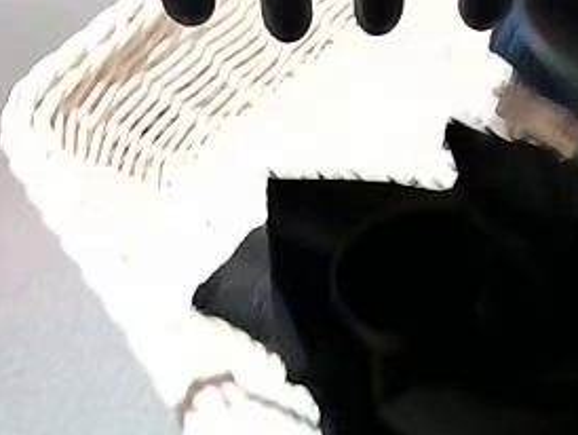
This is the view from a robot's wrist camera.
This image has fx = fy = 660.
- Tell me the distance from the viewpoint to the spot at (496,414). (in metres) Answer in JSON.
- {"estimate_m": 0.137}
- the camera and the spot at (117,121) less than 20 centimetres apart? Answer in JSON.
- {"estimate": false}
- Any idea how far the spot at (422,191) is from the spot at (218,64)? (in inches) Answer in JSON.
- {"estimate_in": 6.5}
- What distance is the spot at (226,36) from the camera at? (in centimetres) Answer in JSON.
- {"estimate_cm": 30.2}
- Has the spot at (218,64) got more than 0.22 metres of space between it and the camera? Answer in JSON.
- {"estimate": true}
